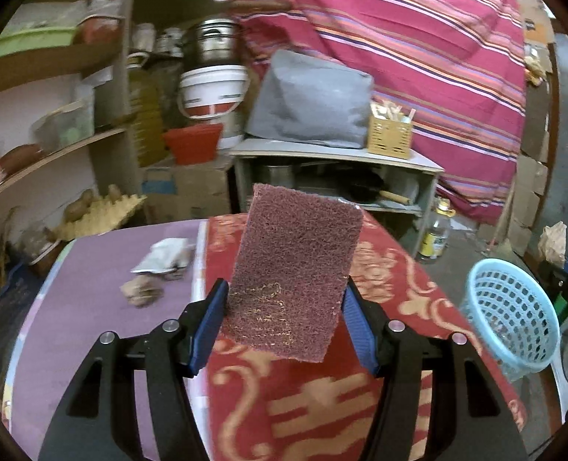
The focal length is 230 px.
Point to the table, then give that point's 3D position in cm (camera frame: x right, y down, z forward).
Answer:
(97, 322), at (-26.1, 13.2, 22.1)

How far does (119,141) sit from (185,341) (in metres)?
0.83

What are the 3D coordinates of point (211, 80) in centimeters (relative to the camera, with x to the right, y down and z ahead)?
(-28.4, -59.2, 72.9)

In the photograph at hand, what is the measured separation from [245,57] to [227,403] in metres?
1.25

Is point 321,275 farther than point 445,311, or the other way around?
point 445,311

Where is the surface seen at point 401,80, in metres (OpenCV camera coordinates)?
(0.548, -0.697, 0.791)

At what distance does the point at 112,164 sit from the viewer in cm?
64.7

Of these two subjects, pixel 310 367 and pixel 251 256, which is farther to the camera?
pixel 310 367

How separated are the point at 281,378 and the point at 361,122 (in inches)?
31.17

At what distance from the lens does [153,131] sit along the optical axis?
764 millimetres

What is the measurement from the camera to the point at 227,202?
0.69 m

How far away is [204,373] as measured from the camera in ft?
0.63

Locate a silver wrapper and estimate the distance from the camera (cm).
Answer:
(164, 259), 30.4 cm

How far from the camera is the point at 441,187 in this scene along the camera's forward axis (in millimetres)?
1072

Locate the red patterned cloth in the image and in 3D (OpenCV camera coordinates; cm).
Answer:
[319, 414], at (3.3, 16.9, 15.7)

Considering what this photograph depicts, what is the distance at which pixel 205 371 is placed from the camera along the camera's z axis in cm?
19.5

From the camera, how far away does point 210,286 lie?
301 mm

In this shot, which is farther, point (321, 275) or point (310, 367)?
point (310, 367)

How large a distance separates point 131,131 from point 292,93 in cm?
57.9

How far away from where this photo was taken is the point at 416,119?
2.874ft
